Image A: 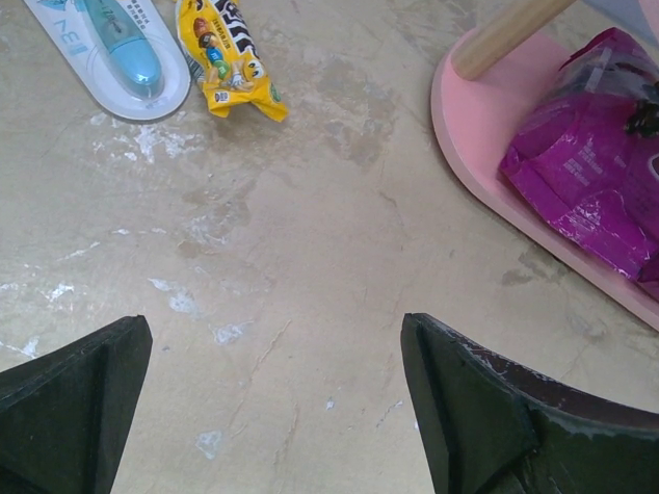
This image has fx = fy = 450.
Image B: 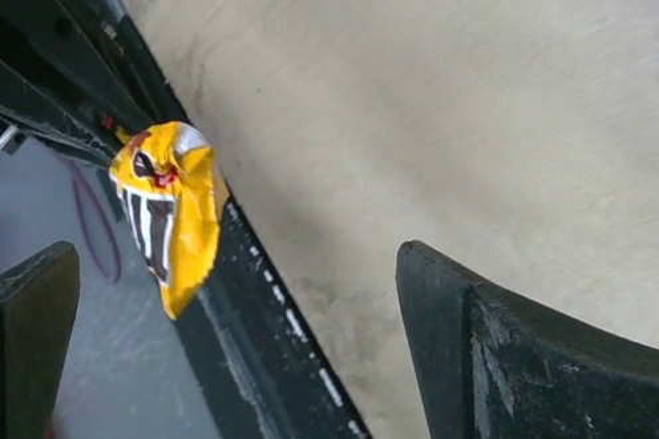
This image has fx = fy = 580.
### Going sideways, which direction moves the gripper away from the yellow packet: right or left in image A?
right

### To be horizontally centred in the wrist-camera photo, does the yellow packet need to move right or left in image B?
right

